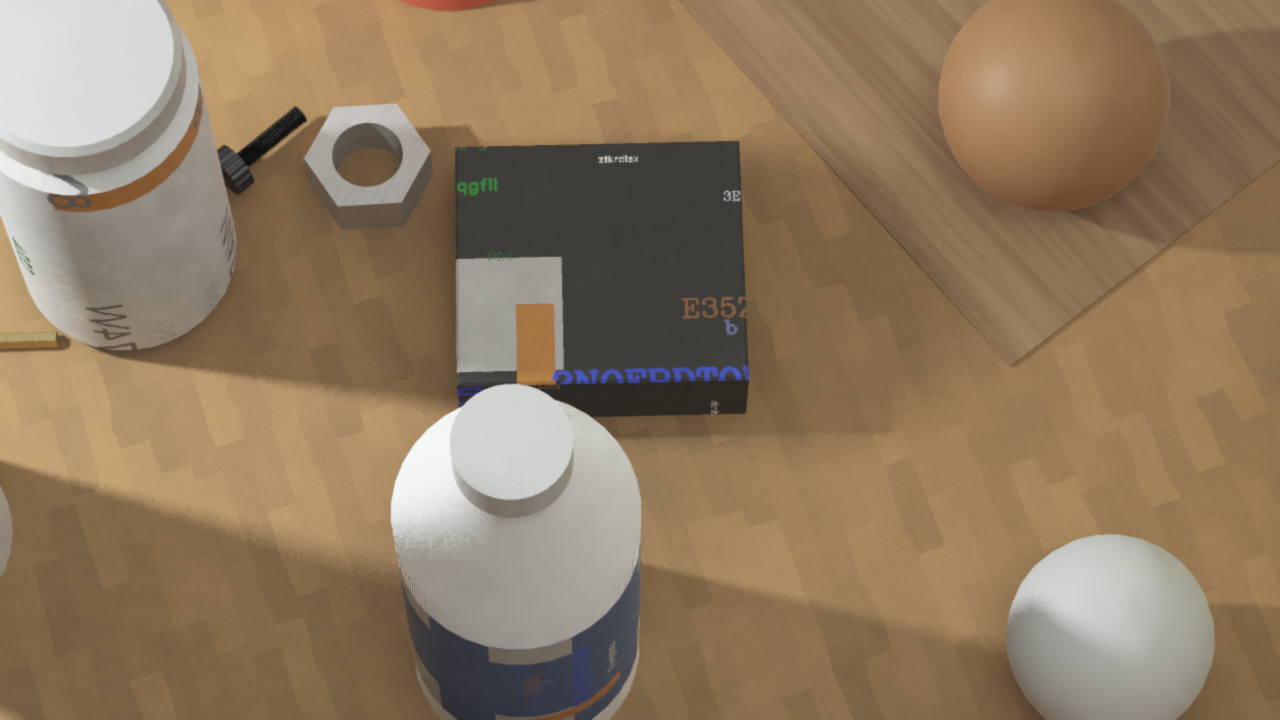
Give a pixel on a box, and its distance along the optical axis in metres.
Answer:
[603, 275], 1.068 metres

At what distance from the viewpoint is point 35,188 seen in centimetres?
98.4

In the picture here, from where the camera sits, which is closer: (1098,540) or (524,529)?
(524,529)

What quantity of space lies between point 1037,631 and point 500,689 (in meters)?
0.15

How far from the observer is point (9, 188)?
995 mm

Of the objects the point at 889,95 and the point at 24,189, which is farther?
the point at 889,95

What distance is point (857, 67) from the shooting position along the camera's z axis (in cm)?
112.4

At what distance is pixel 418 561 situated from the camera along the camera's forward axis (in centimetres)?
94.1

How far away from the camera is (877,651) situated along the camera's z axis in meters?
1.05

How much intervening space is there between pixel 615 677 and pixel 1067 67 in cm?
21.3

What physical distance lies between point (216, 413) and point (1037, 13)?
0.26m

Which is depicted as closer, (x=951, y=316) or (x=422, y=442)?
(x=422, y=442)

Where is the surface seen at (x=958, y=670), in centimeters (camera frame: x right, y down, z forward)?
(9.0, 8.7, 105.3)

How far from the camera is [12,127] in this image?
3.178ft

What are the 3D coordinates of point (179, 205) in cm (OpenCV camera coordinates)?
(-12.5, -4.2, 101.6)

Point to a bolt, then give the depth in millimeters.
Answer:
(256, 150), 1103 millimeters

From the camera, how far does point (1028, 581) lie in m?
1.02

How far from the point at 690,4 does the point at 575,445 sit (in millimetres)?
239

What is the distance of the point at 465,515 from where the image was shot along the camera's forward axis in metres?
0.92
